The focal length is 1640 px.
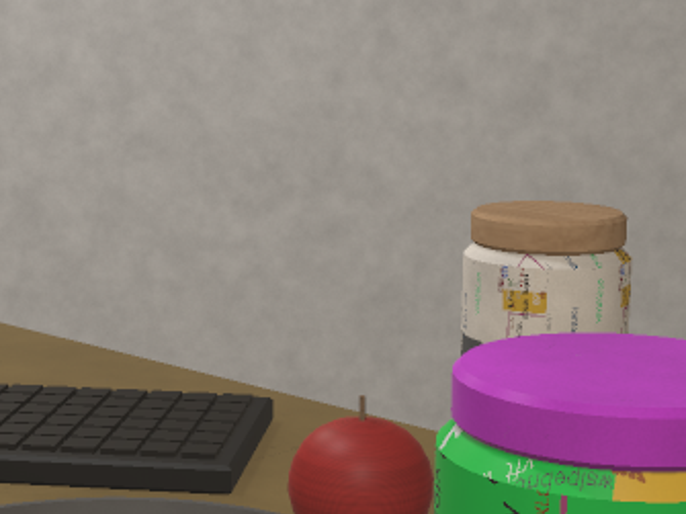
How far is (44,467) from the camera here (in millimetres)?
749

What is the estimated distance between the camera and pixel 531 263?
700 millimetres

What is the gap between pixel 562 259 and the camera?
0.700m

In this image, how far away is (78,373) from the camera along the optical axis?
968mm

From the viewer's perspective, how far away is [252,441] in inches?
31.50

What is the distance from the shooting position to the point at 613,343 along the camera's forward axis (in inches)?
16.77
